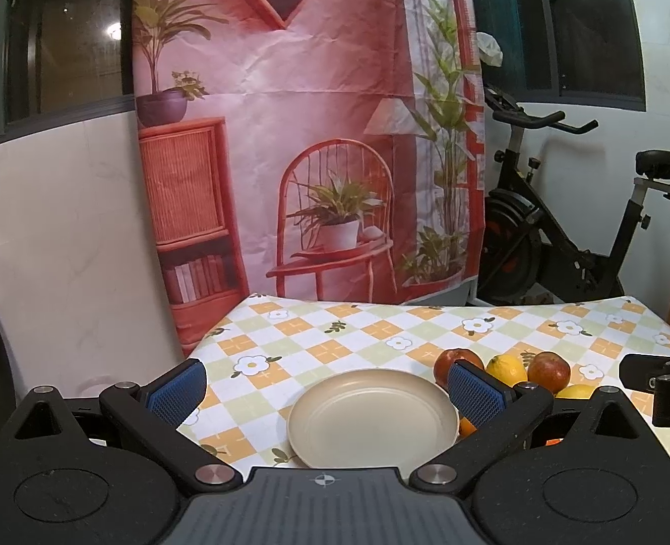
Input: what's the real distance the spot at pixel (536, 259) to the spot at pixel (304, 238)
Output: Approximately 1.00 m.
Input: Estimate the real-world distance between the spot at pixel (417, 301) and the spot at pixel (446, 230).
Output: Approximately 0.29 m.
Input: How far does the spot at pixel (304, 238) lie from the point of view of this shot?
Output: Approximately 1.08 m.
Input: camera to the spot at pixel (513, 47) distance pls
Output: Approximately 1.61 m.
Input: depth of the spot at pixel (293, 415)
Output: Approximately 0.42 m.
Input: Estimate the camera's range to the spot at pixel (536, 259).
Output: Approximately 1.43 m.
